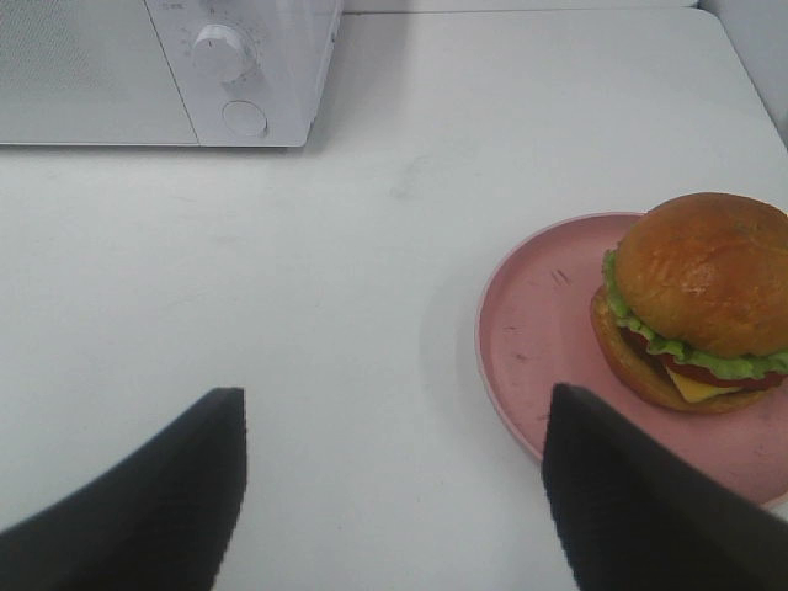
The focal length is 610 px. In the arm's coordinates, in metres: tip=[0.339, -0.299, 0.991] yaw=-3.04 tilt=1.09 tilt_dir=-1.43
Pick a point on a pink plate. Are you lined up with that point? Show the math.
Pink plate: pixel (530, 334)
Spot straight below the gripper: below the picture
Error right in the picture ≈ 0.079 m
Error up in the picture ≈ 0.177 m
Picture right, in the arm's axes = (cos(yaw), sin(yaw)) = (cos(-3.04), sin(-3.04)) = (-0.995, -0.101)
Picture up, in the arm's axes = (-sin(yaw), cos(yaw)) = (0.101, -0.995)
Move = error right × picture right + error up × picture up = 0.079 × (-0.995, -0.101) + 0.177 × (0.101, -0.995) = (-0.061, -0.184) m
New position = tip + move = (0.339, -0.299) + (-0.061, -0.184) = (0.278, -0.483) m
Length of the move = √((-0.061)² + (-0.184)²) = 0.194 m
Lined up (within 0.02 m)? 0.194 ≥ 0.02, so no
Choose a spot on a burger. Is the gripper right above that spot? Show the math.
Burger: pixel (702, 289)
Spot straight below the gripper: below the picture
Error right in the picture ≈ 0.148 m
Error up in the picture ≈ 0.138 m
Picture right, in the arm's axes = (cos(yaw), sin(yaw)) = (cos(-3.04), sin(-3.04)) = (-0.995, -0.101)
Picture up, in the arm's axes = (-sin(yaw), cos(yaw)) = (0.101, -0.995)
Move = error right × picture right + error up × picture up = 0.148 × (-0.995, -0.101) + 0.138 × (0.101, -0.995) = (-0.133, -0.152) m
New position = tip + move = (0.339, -0.299) + (-0.133, -0.152) = (0.206, -0.451) m
Length of the move = √((-0.133)² + (-0.152)²) = 0.202 m
Lined up (within 0.02 m)? 0.202 ≥ 0.02, so no
